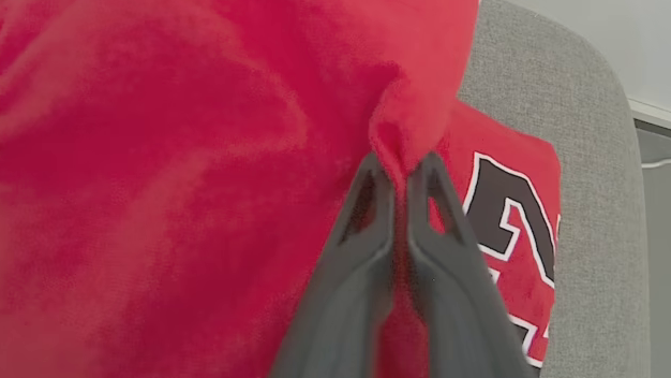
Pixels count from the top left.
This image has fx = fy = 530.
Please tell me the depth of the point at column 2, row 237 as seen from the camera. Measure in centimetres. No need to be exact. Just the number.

17

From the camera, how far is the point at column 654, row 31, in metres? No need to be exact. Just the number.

0.41

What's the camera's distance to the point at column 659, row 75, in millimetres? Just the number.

481

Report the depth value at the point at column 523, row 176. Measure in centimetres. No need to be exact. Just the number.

27

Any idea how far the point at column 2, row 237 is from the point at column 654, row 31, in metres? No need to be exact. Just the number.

0.47

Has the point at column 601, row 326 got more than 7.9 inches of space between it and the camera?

yes

